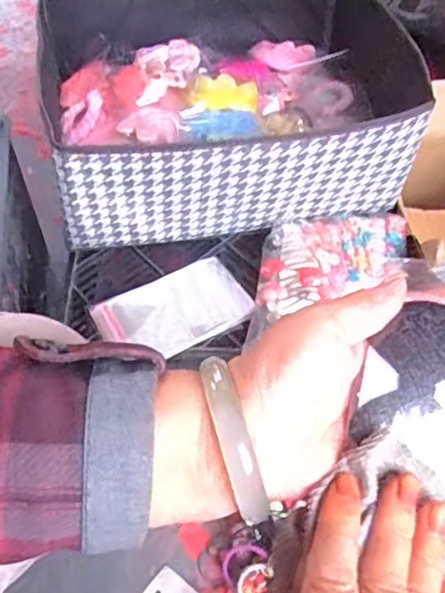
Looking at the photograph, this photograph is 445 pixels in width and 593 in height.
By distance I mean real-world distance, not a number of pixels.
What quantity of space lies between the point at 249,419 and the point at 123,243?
48.9cm

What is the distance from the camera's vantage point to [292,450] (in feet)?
0.914

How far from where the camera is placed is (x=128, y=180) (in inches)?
24.54

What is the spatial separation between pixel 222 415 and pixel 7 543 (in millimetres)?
109

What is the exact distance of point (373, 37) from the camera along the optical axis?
853 millimetres

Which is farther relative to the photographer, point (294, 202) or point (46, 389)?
point (294, 202)

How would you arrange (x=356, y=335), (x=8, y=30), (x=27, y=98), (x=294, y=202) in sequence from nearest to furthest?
1. (x=356, y=335)
2. (x=294, y=202)
3. (x=27, y=98)
4. (x=8, y=30)

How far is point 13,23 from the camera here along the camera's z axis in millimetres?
1301

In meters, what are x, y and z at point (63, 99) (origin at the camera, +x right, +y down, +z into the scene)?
(-0.204, -0.254, 0.773)

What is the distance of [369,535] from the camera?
0.878 feet

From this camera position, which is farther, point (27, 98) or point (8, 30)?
point (8, 30)

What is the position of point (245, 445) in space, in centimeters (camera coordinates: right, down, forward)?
(1.0, 6.6, 27.6)

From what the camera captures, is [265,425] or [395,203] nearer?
[265,425]

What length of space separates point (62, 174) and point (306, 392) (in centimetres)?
43.1

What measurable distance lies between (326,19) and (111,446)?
30.28 inches

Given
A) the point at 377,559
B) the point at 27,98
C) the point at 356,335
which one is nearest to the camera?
the point at 377,559

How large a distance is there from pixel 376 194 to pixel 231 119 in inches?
7.75

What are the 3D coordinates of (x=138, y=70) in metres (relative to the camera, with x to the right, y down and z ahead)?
(-0.109, -0.292, 0.779)

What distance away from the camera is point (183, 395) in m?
0.273

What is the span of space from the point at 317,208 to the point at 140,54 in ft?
1.038

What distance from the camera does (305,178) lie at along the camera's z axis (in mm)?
675

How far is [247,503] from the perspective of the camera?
0.278 metres

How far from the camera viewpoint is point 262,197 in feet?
2.269
